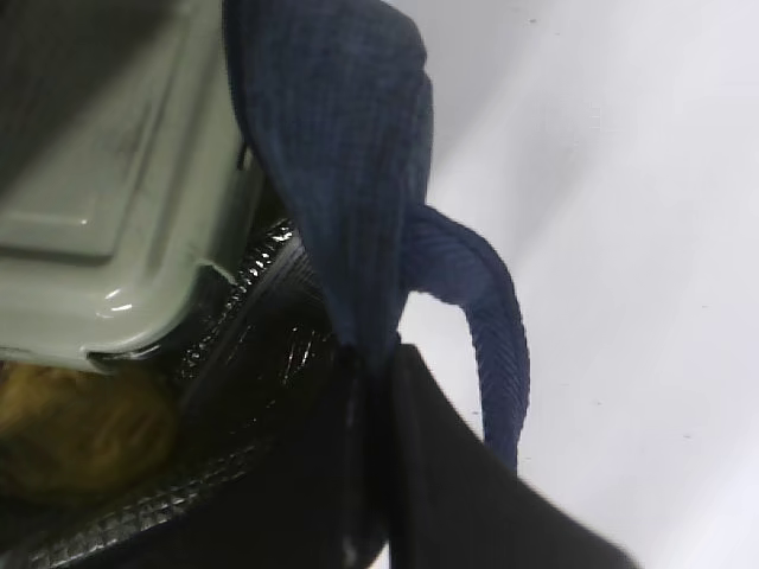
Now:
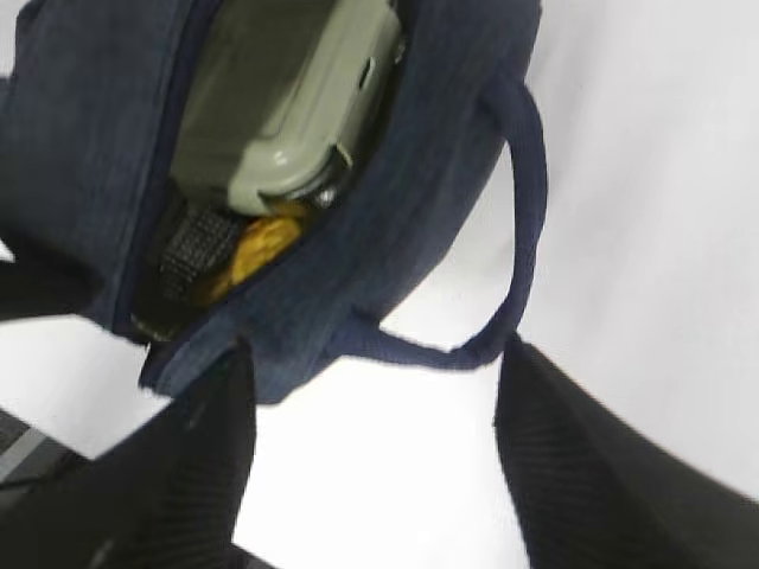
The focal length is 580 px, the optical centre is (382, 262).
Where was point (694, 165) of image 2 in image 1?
[667, 272]
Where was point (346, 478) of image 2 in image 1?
out of view
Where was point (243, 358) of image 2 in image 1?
on the gripper
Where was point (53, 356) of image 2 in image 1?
out of view
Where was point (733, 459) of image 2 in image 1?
out of view
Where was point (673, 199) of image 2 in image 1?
[639, 312]
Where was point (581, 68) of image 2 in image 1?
[546, 148]
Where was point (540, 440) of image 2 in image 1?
on the gripper
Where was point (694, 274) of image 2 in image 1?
[656, 397]
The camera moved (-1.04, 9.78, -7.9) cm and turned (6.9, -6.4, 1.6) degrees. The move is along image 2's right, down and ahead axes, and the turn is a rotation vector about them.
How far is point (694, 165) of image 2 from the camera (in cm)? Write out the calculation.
Same point in image 1: (667, 272)
Lens distortion: small
With the camera's turn undone = (667, 272) rotated by (-6.9, 6.4, -1.6) degrees = (757, 336)
Disparity in y = 336 - 165 = 171 px
Pixels from centre = 336 - 262 = 74 px
Depth = (focal length * move down - pixels from centre * move ahead) / disparity = (580 * 9.78 - 74 * (-7.9)) / 171 = (5672.4 - (-584.6)) / 171 = 6257 / 171 = 36.6 cm
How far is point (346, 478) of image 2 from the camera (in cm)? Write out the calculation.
Same point in image 1: out of view, so can't triangulate
Depth ≈ 37.7 cm
